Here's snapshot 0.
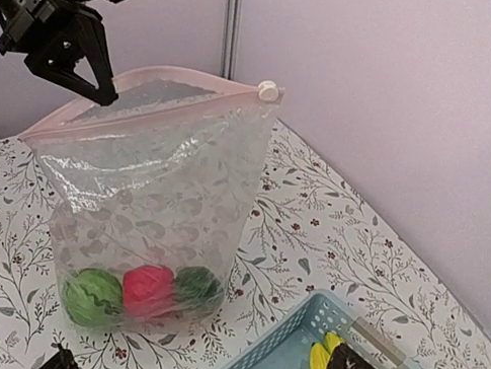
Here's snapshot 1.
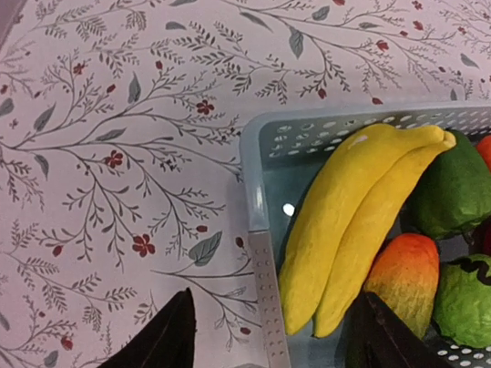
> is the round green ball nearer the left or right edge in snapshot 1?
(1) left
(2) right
2
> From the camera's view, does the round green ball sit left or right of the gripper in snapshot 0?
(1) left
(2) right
1
